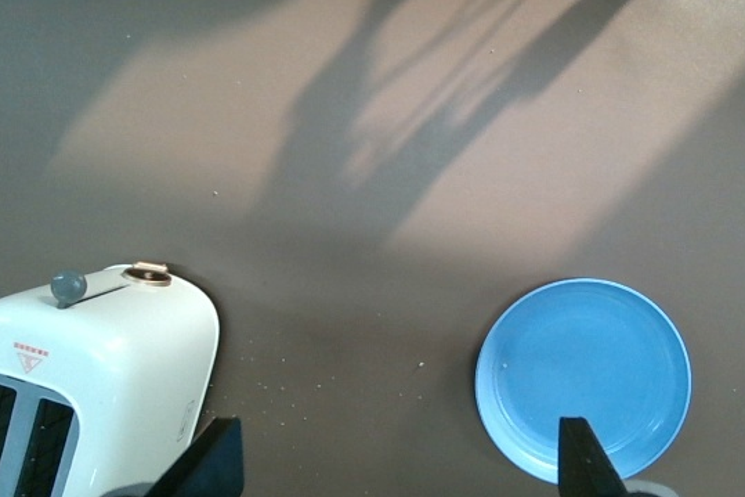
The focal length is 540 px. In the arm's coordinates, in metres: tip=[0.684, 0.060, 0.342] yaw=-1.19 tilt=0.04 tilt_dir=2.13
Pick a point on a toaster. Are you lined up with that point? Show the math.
Toaster: at (101, 357)
Where the gripper would land: (439, 256)
Gap right in the picture: about -0.225 m
Gap up in the picture: about -0.041 m
Picture right, in the arm's axes = (cos(yaw), sin(yaw)) = (cos(-1.19), sin(-1.19)) = (0.372, -0.928)
Picture up, in the arm's axes = (-sin(yaw), cos(yaw)) = (0.928, 0.372)
Move = gap right * picture right + gap up * picture up = -0.225 * (0.372, -0.928) + (-0.041) * (0.928, 0.372) = (-0.122, 0.194) m
Goal = tip + move = (0.684, 0.060) + (-0.122, 0.194) = (0.562, 0.254) m
Length of the move = sqrt((-0.122)^2 + 0.194^2) = 0.229 m
Lined up (within 0.02 m)? 0.229 >= 0.02, so no
